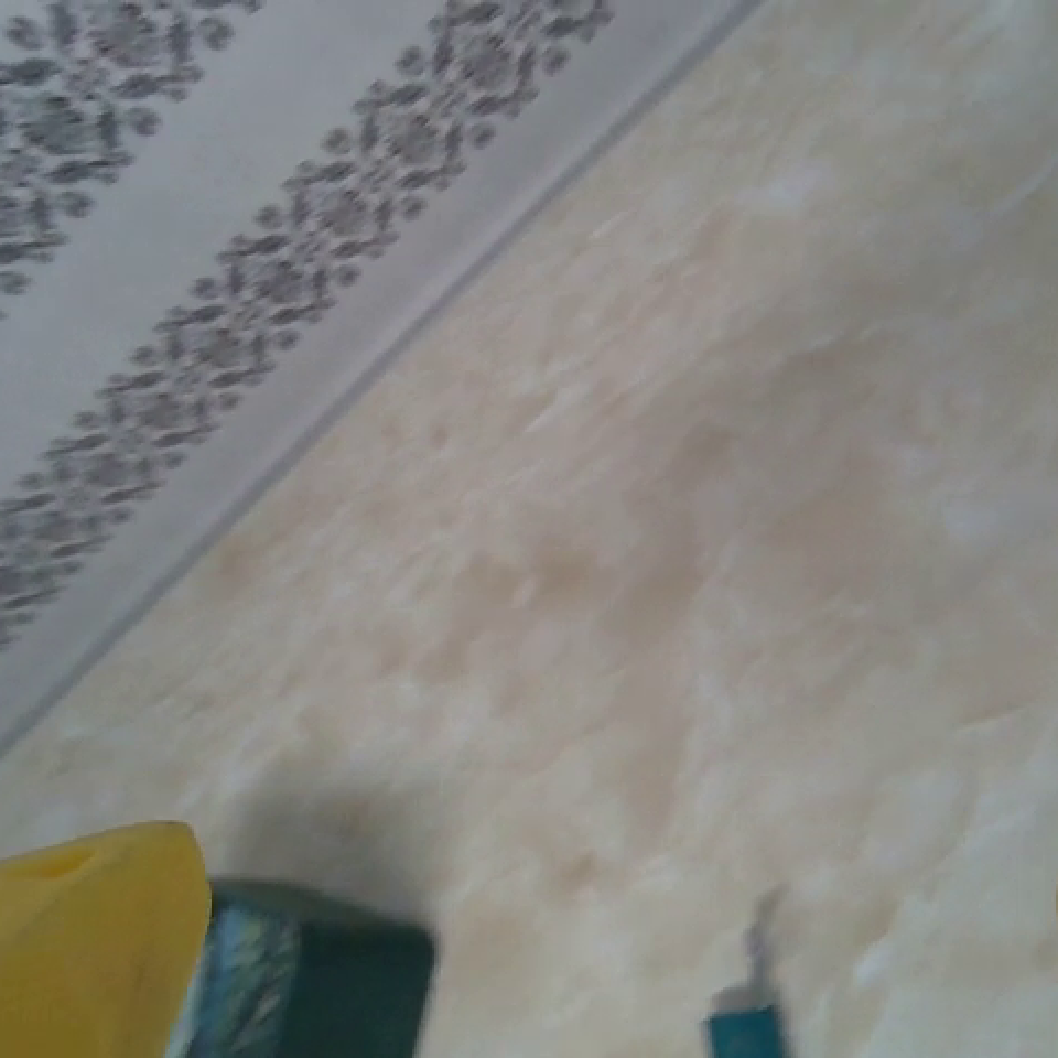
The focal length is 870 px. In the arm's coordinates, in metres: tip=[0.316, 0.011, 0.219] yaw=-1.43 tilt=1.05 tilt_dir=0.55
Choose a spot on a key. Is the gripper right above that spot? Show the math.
Key: at (746, 1010)
Where the gripper would land: (1042, 928)
Error right in the image ≈ -0.097 m
Error up in the image ≈ -0.022 m
Image right, in the arm's axes = (cos(yaw), sin(yaw)) = (cos(-1.43), sin(-1.43)) = (0.140, -0.990)
Image up, in the arm's axes = (-sin(yaw), cos(yaw)) = (0.990, 0.140)
Move = error right · image right + error up · image up = -0.097 · (0.140, -0.990) + (-0.022) · (0.990, 0.140) = (-0.035, 0.093) m
Goal = tip + move = (0.316, 0.011) + (-0.035, 0.093) = (0.281, 0.104) m
Length of the move = √((-0.035)² + 0.093²) = 0.099 m
Lined up (within 0.02 m)? 0.099 ≥ 0.02, so no
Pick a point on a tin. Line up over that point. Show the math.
Tin: at (298, 992)
Where the gripper would land: (1042, 928)
Error right in the image ≈ -0.241 m
Error up in the image ≈ -0.016 m
Image right, in the arm's axes = (cos(yaw), sin(yaw)) = (cos(-1.43), sin(-1.43)) = (0.140, -0.990)
Image up, in the arm's axes = (-sin(yaw), cos(yaw)) = (0.990, 0.140)
Move = error right · image right + error up · image up = -0.241 · (0.140, -0.990) + (-0.016) · (0.990, 0.140) = (-0.050, 0.236) m
Goal = tip + move = (0.316, 0.011) + (-0.050, 0.236) = (0.266, 0.247) m
Length of the move = √((-0.050)² + 0.236²) = 0.241 m
Already lined up (within 0.02 m)? 0.241 ≥ 0.02, so no
